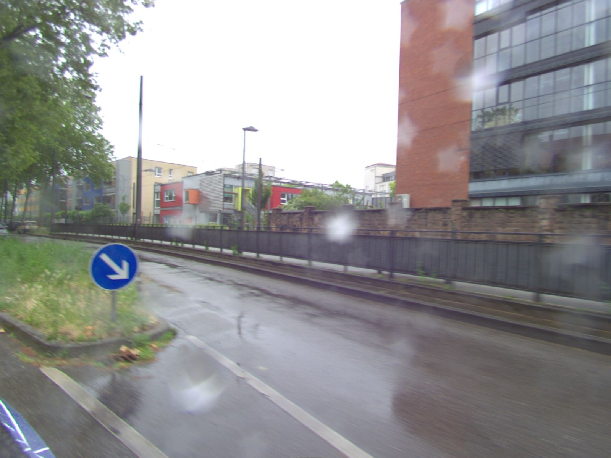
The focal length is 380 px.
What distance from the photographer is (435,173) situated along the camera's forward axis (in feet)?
83.9

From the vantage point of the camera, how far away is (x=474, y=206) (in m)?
16.3

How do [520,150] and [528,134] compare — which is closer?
[520,150]

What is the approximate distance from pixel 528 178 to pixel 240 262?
17.9 m

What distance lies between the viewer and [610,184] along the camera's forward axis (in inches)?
717

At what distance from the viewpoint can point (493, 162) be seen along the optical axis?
2249cm

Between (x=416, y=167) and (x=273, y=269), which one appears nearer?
(x=273, y=269)

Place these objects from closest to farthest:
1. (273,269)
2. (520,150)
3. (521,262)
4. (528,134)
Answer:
(521,262), (273,269), (520,150), (528,134)

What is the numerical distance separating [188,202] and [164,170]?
2403 cm

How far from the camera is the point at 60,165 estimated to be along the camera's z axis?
48.3 meters

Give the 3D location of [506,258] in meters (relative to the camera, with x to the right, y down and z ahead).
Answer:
(3.17, 0.45, 5.93)

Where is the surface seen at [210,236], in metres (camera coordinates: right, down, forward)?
(-3.86, 0.29, 15.60)

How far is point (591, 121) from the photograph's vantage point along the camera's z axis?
19028 millimetres

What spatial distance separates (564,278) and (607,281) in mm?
502

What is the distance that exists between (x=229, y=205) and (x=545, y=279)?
43618 millimetres

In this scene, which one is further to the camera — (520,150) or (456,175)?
(456,175)

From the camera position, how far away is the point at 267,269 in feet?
32.1

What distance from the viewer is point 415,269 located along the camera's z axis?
7.22 m

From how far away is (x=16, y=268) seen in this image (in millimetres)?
7614

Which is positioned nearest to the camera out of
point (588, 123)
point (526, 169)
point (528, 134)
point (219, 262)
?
point (219, 262)

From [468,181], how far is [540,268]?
1991cm

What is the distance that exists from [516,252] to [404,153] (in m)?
22.7

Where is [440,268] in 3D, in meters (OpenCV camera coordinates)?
(2.54, 0.73, 7.07)
